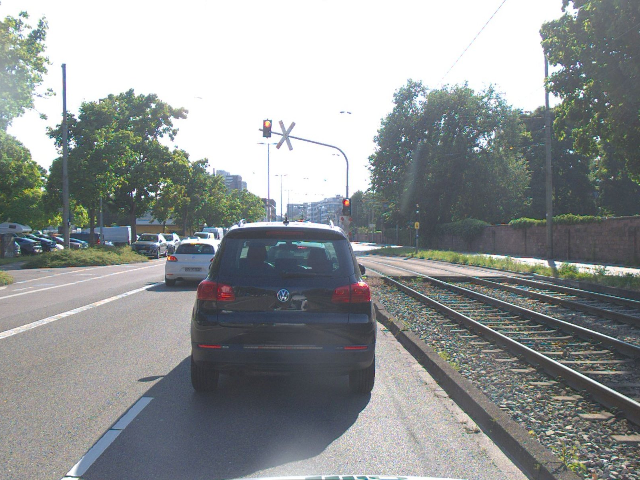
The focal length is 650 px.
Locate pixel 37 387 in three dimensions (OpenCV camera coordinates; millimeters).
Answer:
(-2837, 1405, 6497)

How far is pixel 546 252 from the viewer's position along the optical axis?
125ft

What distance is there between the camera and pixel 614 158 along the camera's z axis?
26449mm

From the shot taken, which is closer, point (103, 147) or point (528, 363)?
point (528, 363)

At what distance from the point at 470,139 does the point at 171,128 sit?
32.3 meters

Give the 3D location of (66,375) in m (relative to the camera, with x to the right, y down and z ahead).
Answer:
(-2.72, 1.38, 6.94)

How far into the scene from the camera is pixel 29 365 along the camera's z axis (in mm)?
7599

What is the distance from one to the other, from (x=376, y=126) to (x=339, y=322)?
73.8m

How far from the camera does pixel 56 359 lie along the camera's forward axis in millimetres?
7888

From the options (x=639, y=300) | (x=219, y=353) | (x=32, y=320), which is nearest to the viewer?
(x=219, y=353)

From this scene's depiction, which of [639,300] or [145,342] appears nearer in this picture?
[145,342]

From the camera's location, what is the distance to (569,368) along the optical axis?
26.0ft

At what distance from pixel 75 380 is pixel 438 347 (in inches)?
188

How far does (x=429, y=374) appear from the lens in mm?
7482

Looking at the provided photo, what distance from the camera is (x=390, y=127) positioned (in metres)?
69.7

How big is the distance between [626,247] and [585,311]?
17100 mm

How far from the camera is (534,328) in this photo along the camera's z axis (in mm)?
11352

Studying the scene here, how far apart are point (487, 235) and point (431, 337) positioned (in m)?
41.7

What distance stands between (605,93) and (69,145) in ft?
100

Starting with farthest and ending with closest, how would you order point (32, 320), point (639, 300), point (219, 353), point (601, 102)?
point (601, 102), point (639, 300), point (32, 320), point (219, 353)

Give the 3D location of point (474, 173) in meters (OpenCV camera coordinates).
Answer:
(15.70, -6.47, 65.47)

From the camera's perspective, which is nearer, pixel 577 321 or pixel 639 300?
pixel 577 321

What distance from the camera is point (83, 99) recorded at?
4062 cm
